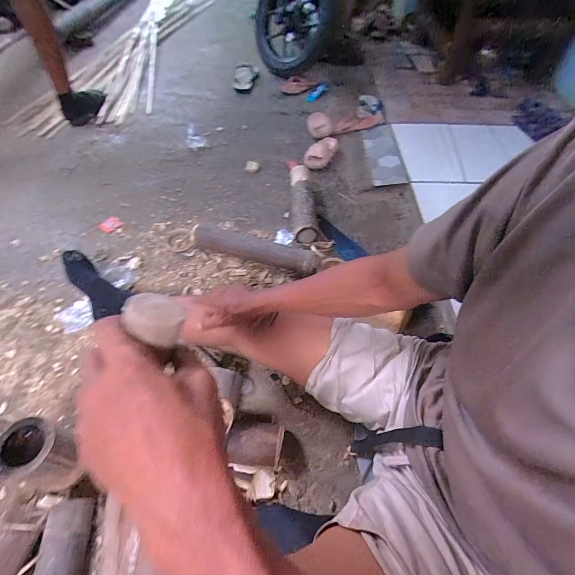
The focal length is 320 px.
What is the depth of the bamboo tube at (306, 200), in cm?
104.1
